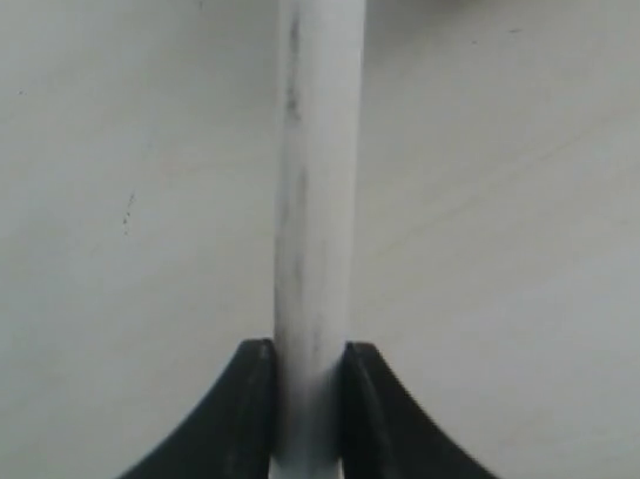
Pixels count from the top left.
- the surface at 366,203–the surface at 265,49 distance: 0.091 m
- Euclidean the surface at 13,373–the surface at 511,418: 0.282 m
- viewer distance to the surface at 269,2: 0.281 m
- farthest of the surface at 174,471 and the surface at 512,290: the surface at 512,290
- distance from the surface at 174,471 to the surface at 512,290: 0.228 m
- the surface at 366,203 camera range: 0.283 m
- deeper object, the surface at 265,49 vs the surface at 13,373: the surface at 13,373
